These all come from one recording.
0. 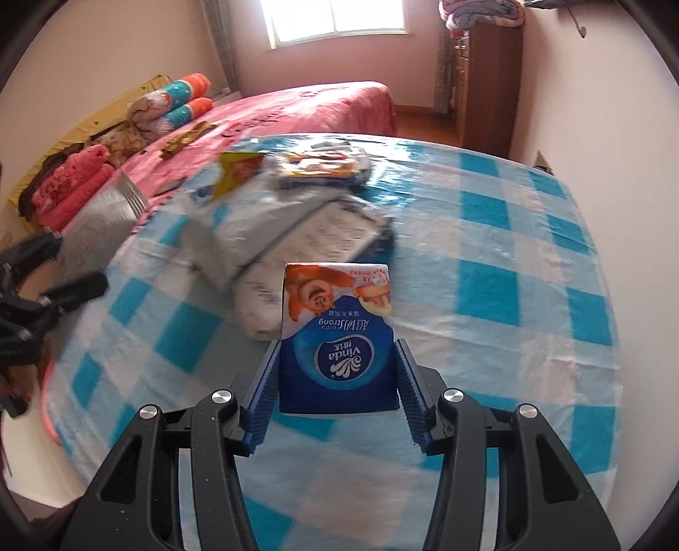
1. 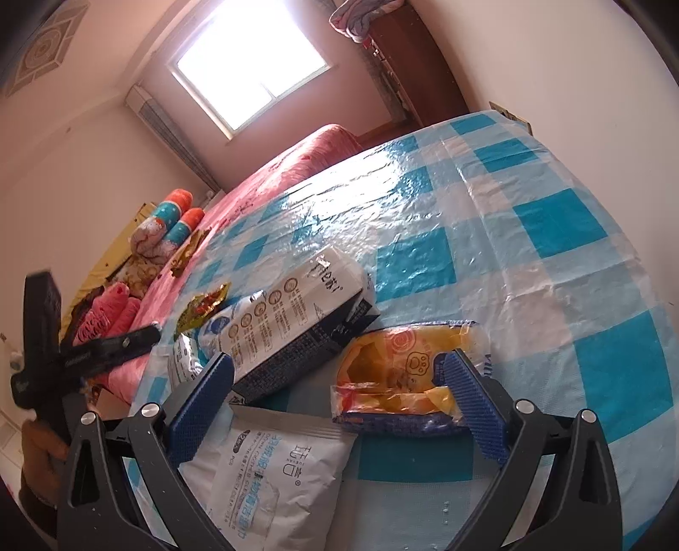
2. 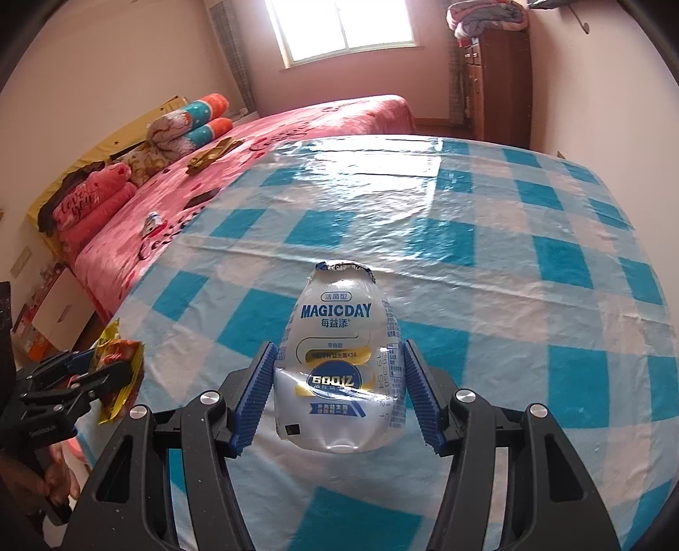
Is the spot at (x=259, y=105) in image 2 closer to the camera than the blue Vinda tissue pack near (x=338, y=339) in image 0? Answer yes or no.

no

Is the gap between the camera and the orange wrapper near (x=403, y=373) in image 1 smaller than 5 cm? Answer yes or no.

no

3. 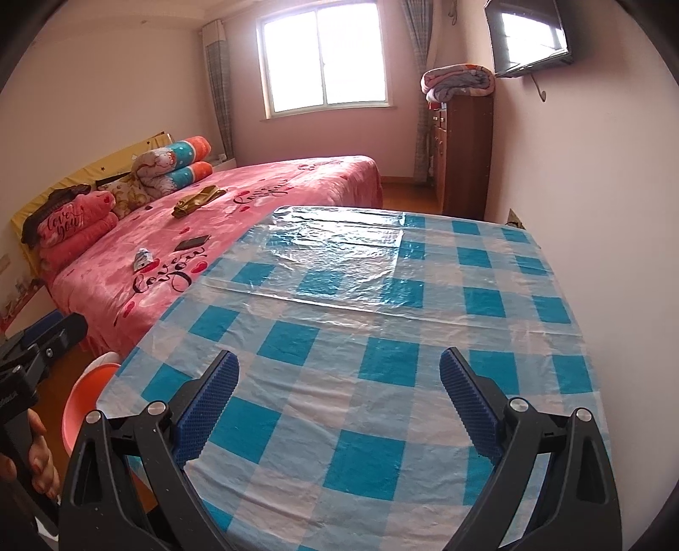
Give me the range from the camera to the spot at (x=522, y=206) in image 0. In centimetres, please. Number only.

24.7

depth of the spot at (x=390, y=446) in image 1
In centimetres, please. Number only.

10.9

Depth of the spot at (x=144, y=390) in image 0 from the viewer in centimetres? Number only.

15.9

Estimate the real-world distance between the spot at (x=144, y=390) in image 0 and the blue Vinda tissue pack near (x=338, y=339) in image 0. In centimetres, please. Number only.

18.2

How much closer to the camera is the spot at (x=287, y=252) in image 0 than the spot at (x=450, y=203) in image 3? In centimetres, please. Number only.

141.7

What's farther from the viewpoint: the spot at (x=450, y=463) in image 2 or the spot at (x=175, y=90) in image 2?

spot at (x=175, y=90) in image 2

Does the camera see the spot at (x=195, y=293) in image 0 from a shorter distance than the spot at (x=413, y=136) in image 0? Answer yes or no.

yes

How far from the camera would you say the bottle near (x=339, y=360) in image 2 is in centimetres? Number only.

10.5

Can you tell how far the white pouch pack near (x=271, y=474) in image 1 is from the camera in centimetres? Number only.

10.5

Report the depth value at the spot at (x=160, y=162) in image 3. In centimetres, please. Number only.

151.9

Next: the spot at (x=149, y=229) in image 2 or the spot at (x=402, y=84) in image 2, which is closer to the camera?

spot at (x=149, y=229) in image 2

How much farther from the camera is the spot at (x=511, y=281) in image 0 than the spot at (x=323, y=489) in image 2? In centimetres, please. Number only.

8.7

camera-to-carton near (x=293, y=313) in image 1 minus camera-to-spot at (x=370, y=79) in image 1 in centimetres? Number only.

-175.9

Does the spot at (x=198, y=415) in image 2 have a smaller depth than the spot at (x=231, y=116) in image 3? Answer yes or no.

yes

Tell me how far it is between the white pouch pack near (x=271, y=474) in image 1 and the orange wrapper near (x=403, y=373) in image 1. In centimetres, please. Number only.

8.8

